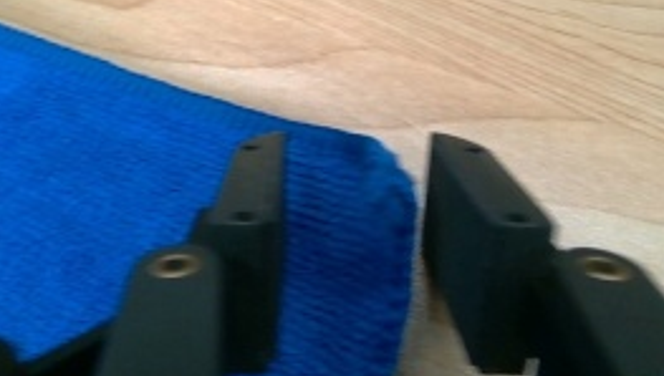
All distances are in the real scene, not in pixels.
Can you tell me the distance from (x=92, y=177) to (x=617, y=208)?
112 mm

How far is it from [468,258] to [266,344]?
1.23 inches

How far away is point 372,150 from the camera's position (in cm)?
9.4

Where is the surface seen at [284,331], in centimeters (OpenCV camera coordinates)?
(-0.8, 2.3, 8.8)

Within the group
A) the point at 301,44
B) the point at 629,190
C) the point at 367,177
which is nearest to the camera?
the point at 367,177

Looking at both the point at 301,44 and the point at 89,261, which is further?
the point at 301,44

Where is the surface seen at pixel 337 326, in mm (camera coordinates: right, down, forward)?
(1, 22, 87)

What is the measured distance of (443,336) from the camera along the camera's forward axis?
0.107 meters

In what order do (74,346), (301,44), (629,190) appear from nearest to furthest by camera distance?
(74,346) < (629,190) < (301,44)

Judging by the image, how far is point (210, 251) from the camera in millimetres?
73

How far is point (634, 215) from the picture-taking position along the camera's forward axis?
113mm

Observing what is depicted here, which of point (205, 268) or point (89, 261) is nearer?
point (205, 268)

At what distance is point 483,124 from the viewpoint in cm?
12.4

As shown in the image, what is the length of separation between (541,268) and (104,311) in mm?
68

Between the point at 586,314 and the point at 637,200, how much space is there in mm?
62

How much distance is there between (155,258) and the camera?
0.230 ft

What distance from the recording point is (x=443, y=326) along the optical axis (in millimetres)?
106

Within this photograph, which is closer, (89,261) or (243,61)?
(89,261)

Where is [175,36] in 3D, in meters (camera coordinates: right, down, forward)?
(-0.041, -0.039, 0.139)

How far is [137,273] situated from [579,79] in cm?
10.8

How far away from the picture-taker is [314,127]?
9.9 centimetres

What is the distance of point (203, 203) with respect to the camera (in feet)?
0.333

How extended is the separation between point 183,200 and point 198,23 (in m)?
0.057
